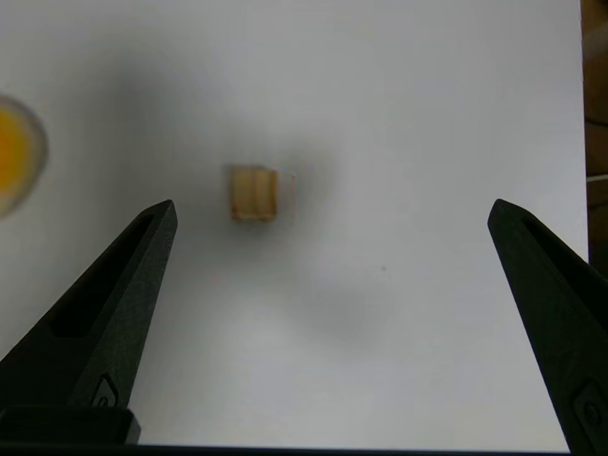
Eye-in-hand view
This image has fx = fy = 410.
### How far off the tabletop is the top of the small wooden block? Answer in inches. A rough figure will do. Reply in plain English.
The top of the small wooden block is 1in above the tabletop.

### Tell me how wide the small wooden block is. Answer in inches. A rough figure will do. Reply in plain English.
Width-wise, the small wooden block comes in at 1in.

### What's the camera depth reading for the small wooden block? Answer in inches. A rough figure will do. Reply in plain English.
The scene depth at the small wooden block is 9in.

